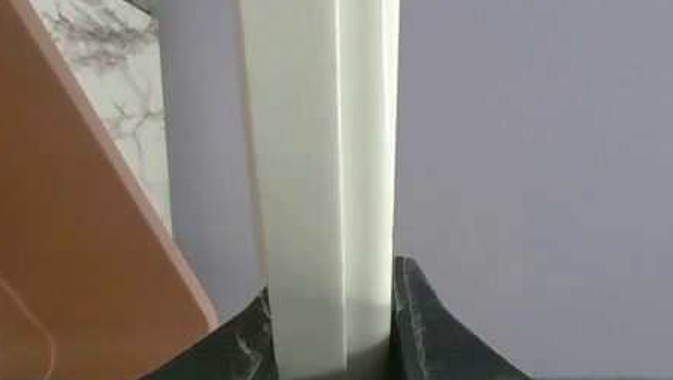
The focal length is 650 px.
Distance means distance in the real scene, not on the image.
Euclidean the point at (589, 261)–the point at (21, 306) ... 44.1 cm.
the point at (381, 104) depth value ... 7.5 cm.
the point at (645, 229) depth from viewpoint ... 55.1 cm.
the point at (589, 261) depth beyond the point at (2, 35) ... 28.5 cm.
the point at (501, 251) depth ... 58.7 cm.
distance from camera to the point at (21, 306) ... 39.5 cm.
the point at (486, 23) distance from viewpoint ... 60.9 cm.
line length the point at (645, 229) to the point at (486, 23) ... 23.8 cm.
